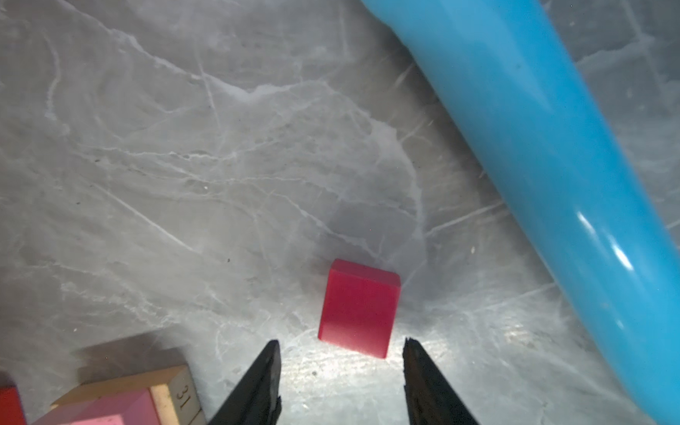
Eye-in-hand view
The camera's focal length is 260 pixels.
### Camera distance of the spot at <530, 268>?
Approximately 109 millimetres

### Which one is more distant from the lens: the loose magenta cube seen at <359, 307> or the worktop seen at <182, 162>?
The worktop

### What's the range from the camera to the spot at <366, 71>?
Approximately 111 millimetres

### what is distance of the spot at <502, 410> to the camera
Approximately 118 millimetres

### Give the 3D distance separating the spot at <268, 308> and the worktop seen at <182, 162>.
Approximately 81 millimetres

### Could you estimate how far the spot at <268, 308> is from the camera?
Approximately 131 millimetres

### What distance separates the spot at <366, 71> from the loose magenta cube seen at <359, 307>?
Approximately 94 millimetres

